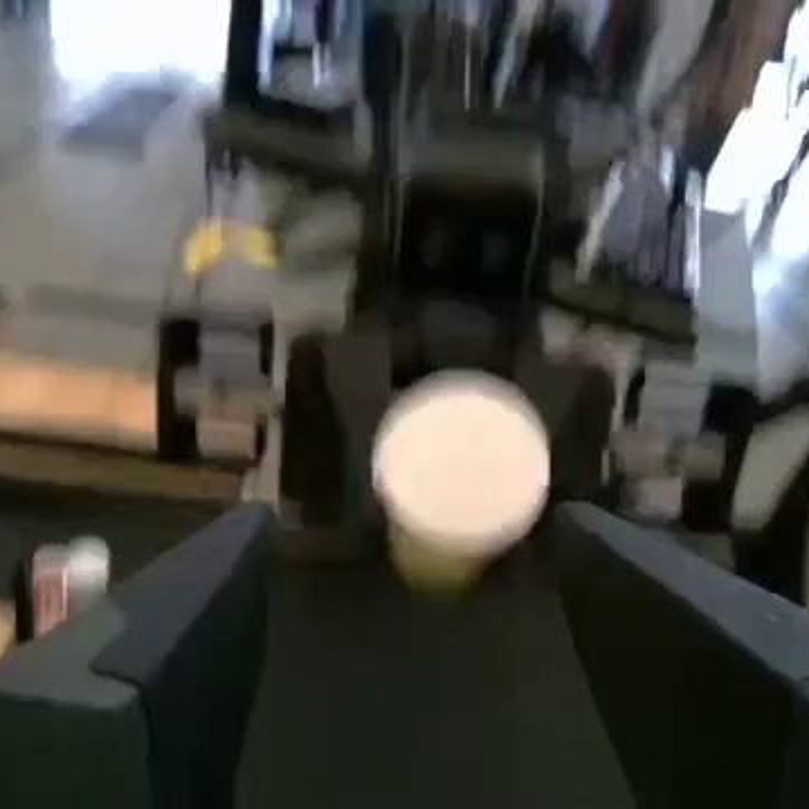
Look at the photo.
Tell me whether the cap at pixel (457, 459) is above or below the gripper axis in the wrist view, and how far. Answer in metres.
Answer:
According to the wrist camera, the cap at pixel (457, 459) sits relative to the claw's center line at 0.010m up.
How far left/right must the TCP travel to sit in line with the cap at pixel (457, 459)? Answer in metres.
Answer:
Taken left-right from the claw, the cap at pixel (457, 459) is located 0.007m right.
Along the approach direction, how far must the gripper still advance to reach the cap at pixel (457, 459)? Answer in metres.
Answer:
The fingertips would draw even with the cap at pixel (457, 459) after a forward move of 0.006m.
